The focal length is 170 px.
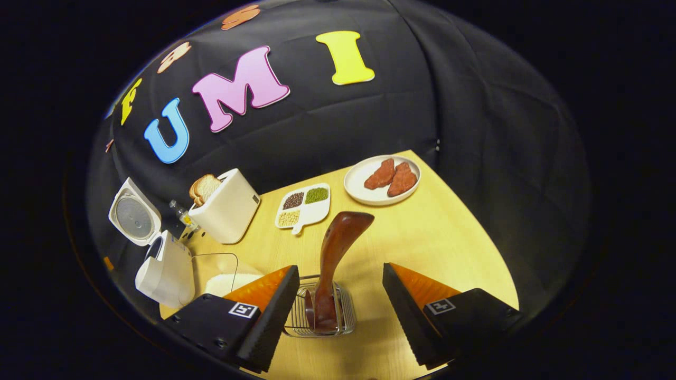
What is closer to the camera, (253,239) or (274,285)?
(274,285)

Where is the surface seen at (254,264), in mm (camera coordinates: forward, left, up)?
(332, 197, -187)

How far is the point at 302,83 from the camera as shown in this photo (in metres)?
0.456

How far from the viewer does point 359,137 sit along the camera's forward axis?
2.040ft

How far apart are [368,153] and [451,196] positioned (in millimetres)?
431

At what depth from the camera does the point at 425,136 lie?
25.91 inches

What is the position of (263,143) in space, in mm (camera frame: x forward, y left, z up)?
(568, 282, 218)

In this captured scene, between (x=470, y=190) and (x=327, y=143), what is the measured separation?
2.300ft

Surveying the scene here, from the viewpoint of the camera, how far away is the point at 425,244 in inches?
9.87

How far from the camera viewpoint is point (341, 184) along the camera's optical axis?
478mm

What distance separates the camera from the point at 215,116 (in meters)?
0.450

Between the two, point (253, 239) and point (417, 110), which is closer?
point (253, 239)

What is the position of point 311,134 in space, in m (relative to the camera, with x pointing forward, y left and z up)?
(0.584, 0.100, 0.249)

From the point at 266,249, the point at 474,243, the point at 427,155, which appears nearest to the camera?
the point at 474,243

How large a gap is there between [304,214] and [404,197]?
0.794ft

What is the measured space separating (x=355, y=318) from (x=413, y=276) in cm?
15.6

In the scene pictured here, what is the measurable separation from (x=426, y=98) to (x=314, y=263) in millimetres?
788

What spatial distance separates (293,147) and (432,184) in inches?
19.43

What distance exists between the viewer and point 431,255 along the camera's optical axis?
230 millimetres

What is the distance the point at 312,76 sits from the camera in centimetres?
44.5

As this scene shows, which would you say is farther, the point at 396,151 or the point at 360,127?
the point at 396,151

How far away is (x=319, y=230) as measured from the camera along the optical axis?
36.2cm

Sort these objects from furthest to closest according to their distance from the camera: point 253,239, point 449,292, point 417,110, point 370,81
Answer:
point 417,110
point 370,81
point 253,239
point 449,292
